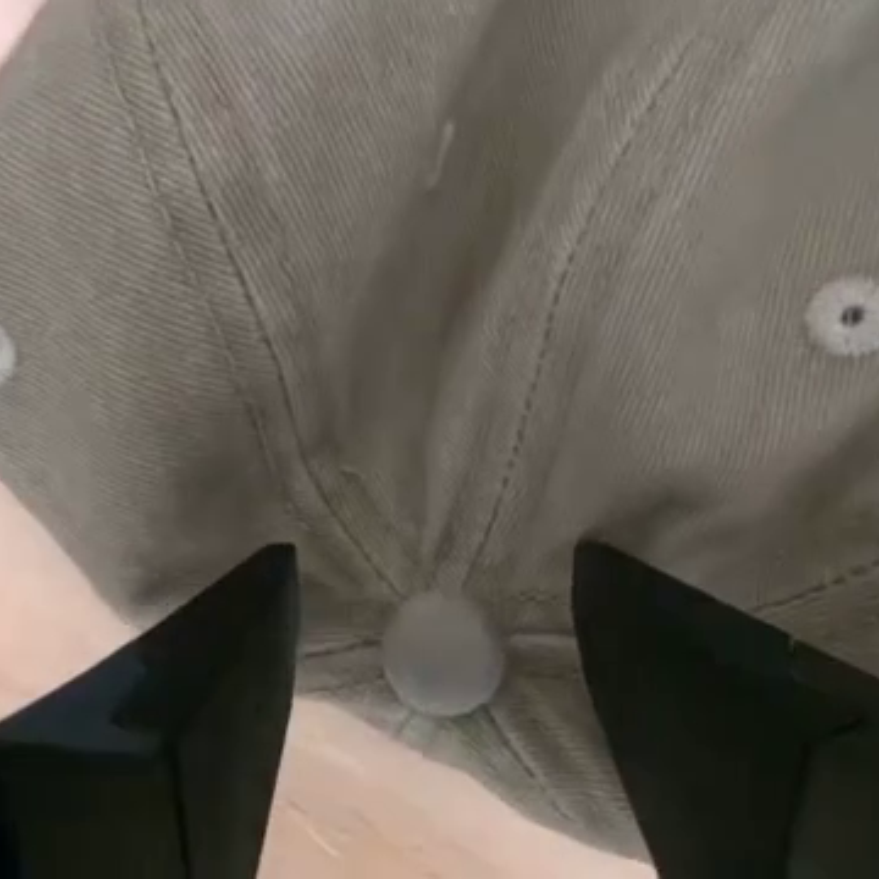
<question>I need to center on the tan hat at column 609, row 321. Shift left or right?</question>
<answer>right</answer>
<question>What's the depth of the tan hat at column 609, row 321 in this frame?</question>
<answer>around 95 mm</answer>
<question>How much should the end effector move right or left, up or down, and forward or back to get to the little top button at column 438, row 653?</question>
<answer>left 0 mm / down 11 mm / forward 1 mm</answer>
